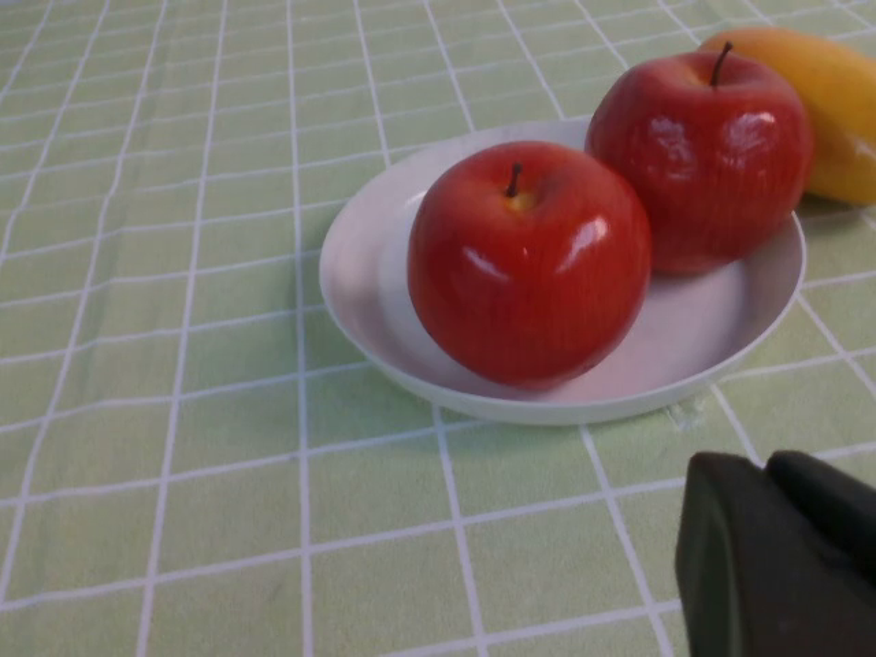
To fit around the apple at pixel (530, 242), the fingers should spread 8 cm.
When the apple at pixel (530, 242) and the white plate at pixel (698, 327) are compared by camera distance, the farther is the white plate.
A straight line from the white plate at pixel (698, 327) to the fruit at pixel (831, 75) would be 12 cm long.
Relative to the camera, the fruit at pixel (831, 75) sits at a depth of 33 cm.
